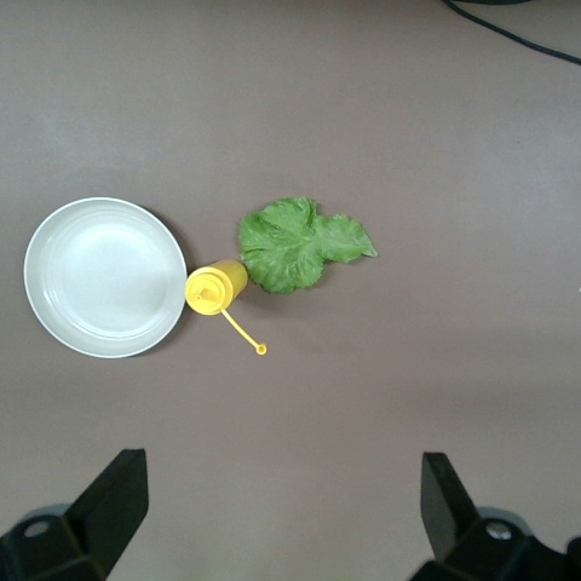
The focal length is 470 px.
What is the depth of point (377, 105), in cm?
57.1
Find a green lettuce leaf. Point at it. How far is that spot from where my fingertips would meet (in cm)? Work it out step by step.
Where the fingertips would meet: at (289, 462), depth: about 16.4 cm
Green lettuce leaf: at (288, 241), depth: about 58.2 cm
Forward = object depth - fingertip depth = 58.2 - 16.4 = 41.8 cm
Right of the fingertips: about -2.8 cm
Down from the fingertips: about -12.3 cm
Total distance = sqrt(forward^2 + right^2 + down^2) = sqrt(41.8^2 + (-2.8)^2 + (-12.3)^2) = 43.7 cm
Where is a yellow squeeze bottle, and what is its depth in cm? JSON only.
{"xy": [213, 285], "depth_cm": 44.9}
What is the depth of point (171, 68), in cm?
55.9
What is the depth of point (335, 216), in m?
0.586
